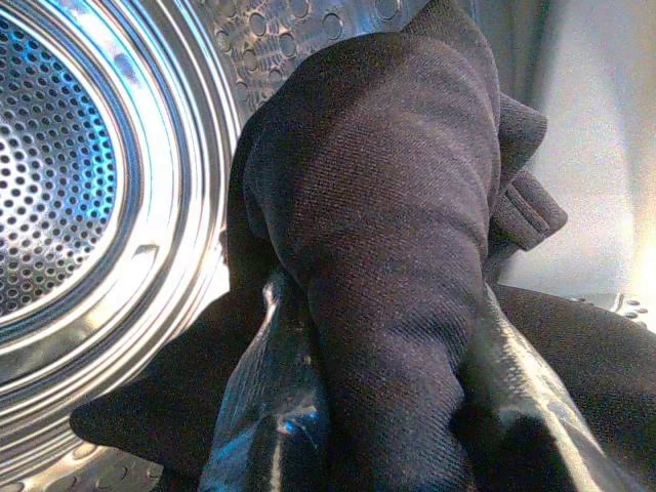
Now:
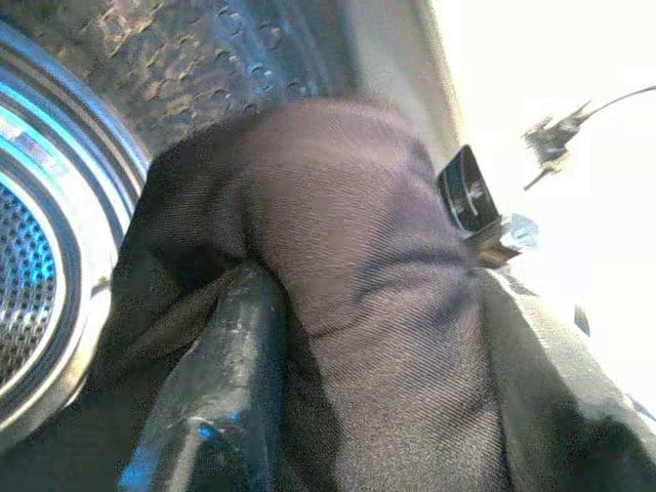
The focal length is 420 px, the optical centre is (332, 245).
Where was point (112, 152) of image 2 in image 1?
[211, 116]
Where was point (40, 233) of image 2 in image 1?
[112, 171]
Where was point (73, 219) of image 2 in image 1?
[148, 170]
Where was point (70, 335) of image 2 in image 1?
[98, 285]
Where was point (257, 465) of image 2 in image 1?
on the gripper
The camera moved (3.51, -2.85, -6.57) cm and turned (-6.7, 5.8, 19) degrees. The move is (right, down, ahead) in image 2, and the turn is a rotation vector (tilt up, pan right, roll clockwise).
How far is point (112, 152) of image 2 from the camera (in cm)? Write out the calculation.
In image 1: (211, 116)
Lens distortion: small
Corrected for the turn = (211, 116) rotated by (6.7, -5.8, -19) degrees = (111, 113)
Parallax in y = 113 − 152 = -39 px
Pixels from centre = 113 − 245 = -132 px
Depth = (focal length × move down − pixels from centre × move ahead) ÷ parallax = (420 × (-2.85) − (-132) × (-6.57)) ÷ (-39) = (-1197 − 867.24) ÷ (-39) = -2064.24 ÷ (-39) = 52.9 cm
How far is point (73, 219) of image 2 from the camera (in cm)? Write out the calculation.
In image 1: (148, 170)
Lens distortion: small
Corrected for the turn = (148, 170) rotated by (6.7, -5.8, -19) degrees = (67, 190)
Parallax in y = 190 − 219 = -29 px
Pixels from centre = 190 − 245 = -55 px
Depth = (focal length × move down − pixels from centre × move ahead) ÷ parallax = (420 × (-2.85) − (-55) × (-6.57)) ÷ (-29) = (-1197 − 361.35) ÷ (-29) = -1558.35 ÷ (-29) = 53.7 cm
